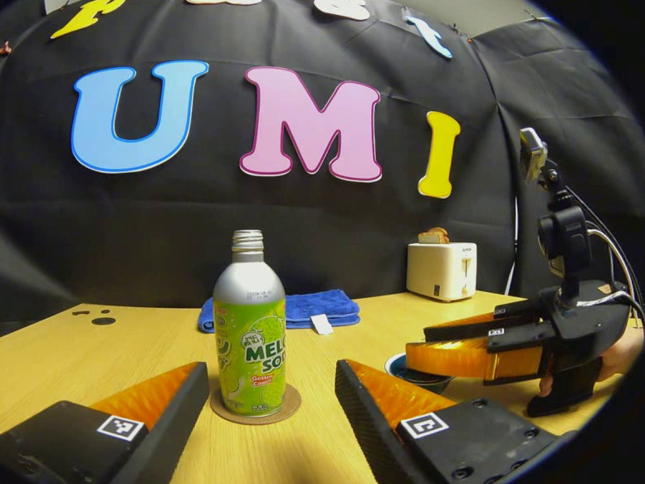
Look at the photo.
Let me know whether the folded blue towel seen at 300,309 is farther from the camera than 20 cm.
(A) Yes
(B) No
A
Now determine: the cream toaster seen at 441,270 or point 269,167, which is farther from the camera?
(A) point 269,167
(B) the cream toaster seen at 441,270
B
depth of point 353,388
(A) 22.7 cm
(B) 11.3 cm
B
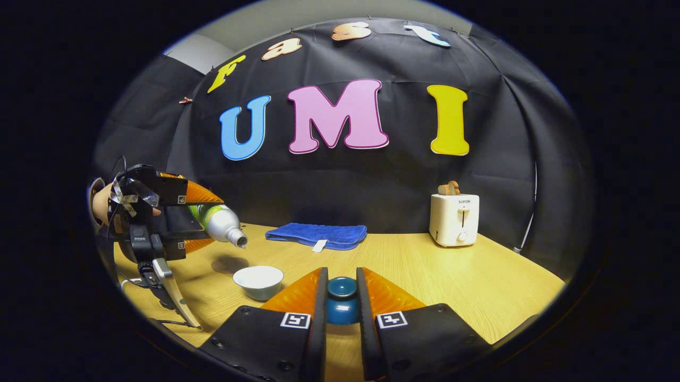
Let me know whether point 466,237 is farther from the camera than 80 cm.
(A) No
(B) Yes
A
Now determine: the blue towel seen at 319,235 or the blue teacup lid seen at 341,300, which is farther from the camera?
(A) the blue towel
(B) the blue teacup lid
A
depth of the round coaster seen at 229,263
(A) 52.3 cm
(B) 81.8 cm
(C) 33.4 cm
(D) 127.9 cm
C
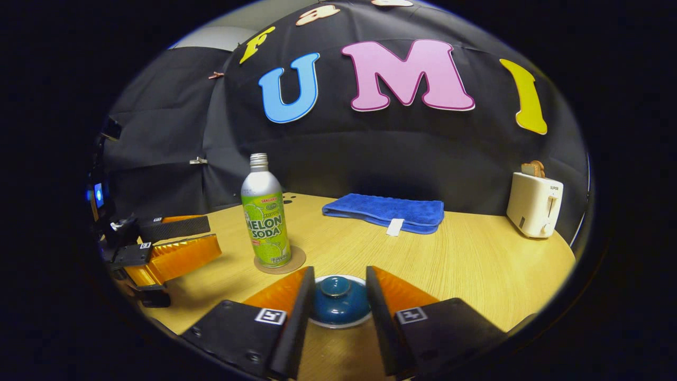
Let me know whether the blue lid seen at 338,302 is farther from the camera than 20 cm.
(A) Yes
(B) No
B
Now determine: the round brown coaster seen at 298,260 or the folded blue towel seen at 389,211, which is farther from the camera?
(A) the round brown coaster
(B) the folded blue towel
B
depth of point 323,81
(A) 49.0 cm
(B) 94.9 cm
(C) 25.3 cm
A
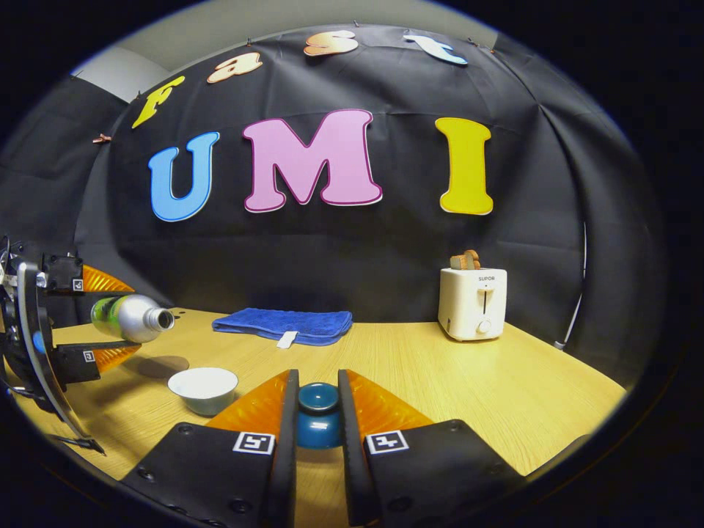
Let me know whether the white toaster seen at 473,303 is farther from the camera than 53 cm.
(A) Yes
(B) No
B
Now determine: point 433,140 or the blue lid seen at 316,413, which is farther from the camera?
(A) the blue lid seen at 316,413
(B) point 433,140
B
depth of point 373,292
(A) 31.1 cm
(B) 62.1 cm
(C) 22.0 cm
(D) 44.0 cm
B
